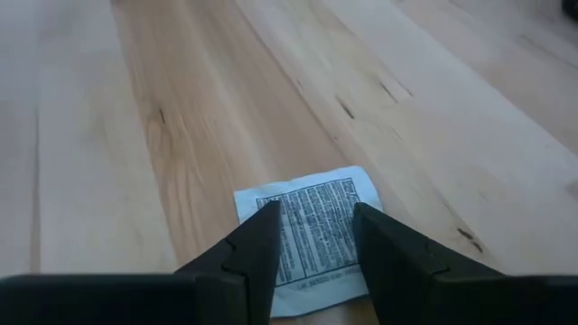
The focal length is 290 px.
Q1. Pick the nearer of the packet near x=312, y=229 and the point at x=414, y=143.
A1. packet near x=312, y=229

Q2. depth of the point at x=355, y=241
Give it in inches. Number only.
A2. 4.0

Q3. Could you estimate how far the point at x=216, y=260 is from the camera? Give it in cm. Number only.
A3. 6.4

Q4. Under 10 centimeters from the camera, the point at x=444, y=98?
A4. nope

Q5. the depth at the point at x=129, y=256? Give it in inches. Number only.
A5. 3.8

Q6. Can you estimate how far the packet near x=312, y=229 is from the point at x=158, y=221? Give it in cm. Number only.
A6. 5.5

